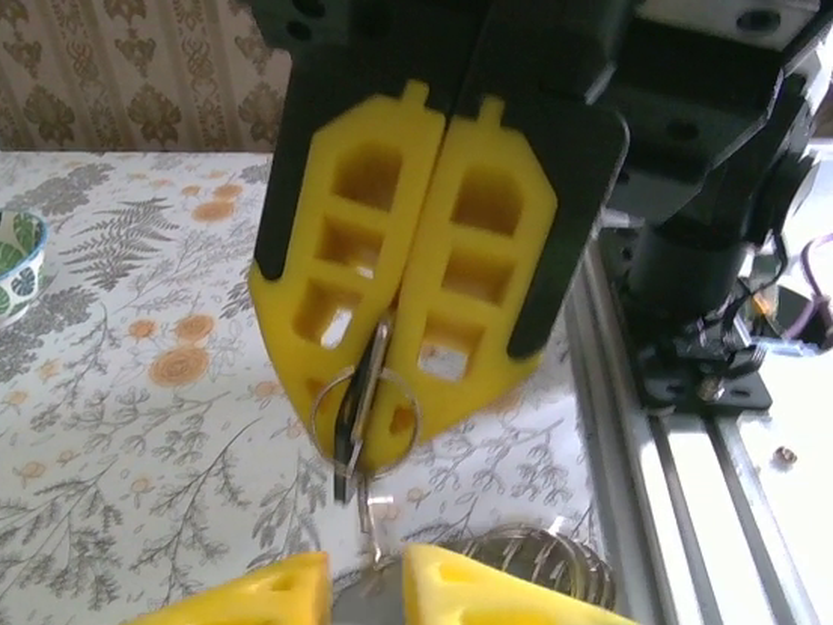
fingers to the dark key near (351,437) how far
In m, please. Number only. 0.023
